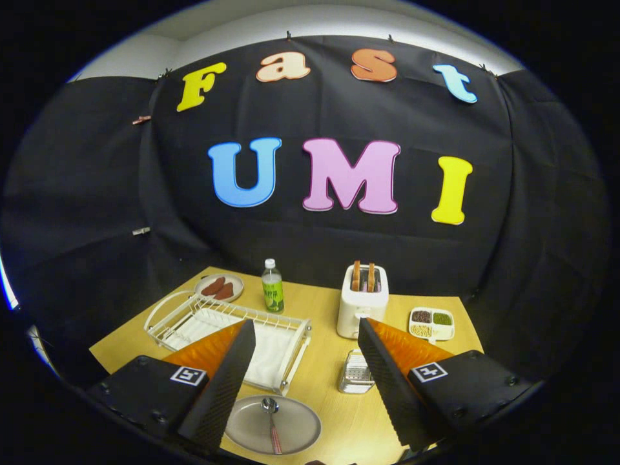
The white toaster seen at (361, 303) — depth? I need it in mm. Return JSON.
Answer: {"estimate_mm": 451}
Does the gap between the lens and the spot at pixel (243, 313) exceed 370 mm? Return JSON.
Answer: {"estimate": true}
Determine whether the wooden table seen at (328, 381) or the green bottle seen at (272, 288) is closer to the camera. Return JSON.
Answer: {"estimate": "wooden table"}
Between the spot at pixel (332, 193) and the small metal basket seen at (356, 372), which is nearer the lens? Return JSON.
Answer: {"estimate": "small metal basket seen at (356, 372)"}
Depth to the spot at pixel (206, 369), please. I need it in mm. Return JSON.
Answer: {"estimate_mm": 72}
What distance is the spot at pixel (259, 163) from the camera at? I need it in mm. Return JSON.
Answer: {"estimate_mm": 740}
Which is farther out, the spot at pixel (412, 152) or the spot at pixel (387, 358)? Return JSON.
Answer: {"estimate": "spot at pixel (412, 152)"}
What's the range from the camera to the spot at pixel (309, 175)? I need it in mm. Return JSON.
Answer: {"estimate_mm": 727}
